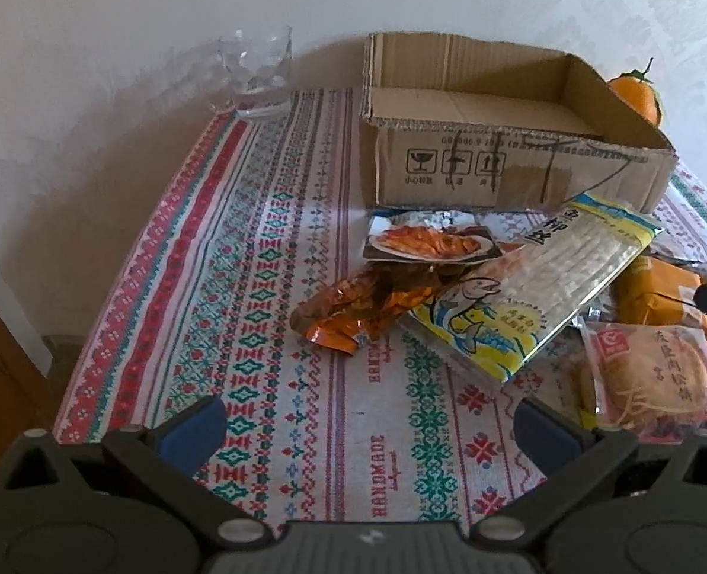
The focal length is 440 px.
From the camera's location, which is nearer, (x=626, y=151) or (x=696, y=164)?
(x=626, y=151)

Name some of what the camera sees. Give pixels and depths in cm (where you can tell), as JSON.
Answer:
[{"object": "foil snack packet", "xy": [358, 306], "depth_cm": 23.3}, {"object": "cardboard box", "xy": [501, 136], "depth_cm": 26.9}, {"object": "wall", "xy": [140, 16], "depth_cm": 41.4}, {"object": "glasses", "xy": [256, 70]}]

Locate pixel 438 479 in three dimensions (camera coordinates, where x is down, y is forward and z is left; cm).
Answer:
(8.6, 18.0, -3.7)

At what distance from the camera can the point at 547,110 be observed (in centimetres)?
44.2

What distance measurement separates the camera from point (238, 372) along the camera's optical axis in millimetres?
224

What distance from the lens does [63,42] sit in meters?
0.419

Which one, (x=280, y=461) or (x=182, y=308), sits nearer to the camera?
(x=280, y=461)

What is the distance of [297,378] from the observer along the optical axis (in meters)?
0.221

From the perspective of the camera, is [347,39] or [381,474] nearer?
[381,474]

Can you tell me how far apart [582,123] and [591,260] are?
28.0cm

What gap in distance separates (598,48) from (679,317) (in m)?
0.413

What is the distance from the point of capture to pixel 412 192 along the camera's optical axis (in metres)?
0.305

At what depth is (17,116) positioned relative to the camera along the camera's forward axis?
482 mm

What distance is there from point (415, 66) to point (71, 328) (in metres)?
0.847

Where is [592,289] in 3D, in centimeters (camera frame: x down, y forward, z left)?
(0.1, 21.5, -13.1)

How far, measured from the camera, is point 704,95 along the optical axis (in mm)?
445

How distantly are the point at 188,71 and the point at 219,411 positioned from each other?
492 mm

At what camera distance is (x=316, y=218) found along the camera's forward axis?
1.049ft
